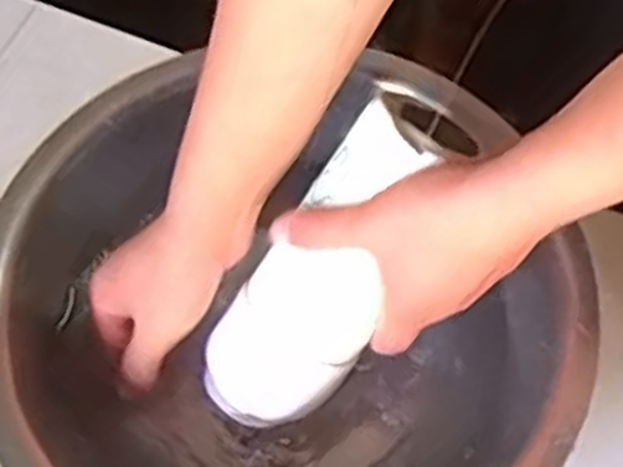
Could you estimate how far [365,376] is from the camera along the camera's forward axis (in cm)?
49.5

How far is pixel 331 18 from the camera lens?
39.4 centimetres

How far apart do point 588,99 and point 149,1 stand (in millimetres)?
994

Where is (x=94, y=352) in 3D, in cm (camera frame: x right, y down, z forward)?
(-12.5, 6.8, 50.9)

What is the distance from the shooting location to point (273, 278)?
1.583 ft

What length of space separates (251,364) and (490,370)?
5.37 inches

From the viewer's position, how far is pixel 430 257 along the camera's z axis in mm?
393

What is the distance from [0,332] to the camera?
1.516 feet

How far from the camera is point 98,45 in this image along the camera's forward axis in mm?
671

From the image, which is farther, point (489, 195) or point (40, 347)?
point (40, 347)

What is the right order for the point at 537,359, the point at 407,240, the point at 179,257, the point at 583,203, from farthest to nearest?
the point at 537,359
the point at 179,257
the point at 407,240
the point at 583,203

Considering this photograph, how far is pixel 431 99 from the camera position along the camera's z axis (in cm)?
50.7

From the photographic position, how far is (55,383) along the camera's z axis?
1.561 ft

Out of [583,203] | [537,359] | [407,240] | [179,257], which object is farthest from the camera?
[537,359]

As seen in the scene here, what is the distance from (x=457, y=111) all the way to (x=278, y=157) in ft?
0.416

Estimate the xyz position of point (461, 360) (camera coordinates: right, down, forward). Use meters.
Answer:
(0.087, 0.074, 0.518)

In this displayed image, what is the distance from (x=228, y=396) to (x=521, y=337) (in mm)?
170

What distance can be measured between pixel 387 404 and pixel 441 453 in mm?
43

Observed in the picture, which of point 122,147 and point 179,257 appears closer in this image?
point 179,257

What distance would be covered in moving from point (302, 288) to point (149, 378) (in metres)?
0.101

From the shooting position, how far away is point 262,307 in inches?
19.17

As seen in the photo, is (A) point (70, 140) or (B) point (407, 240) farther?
(A) point (70, 140)

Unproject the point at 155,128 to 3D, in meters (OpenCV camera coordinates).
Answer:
(-0.094, -0.063, 0.539)
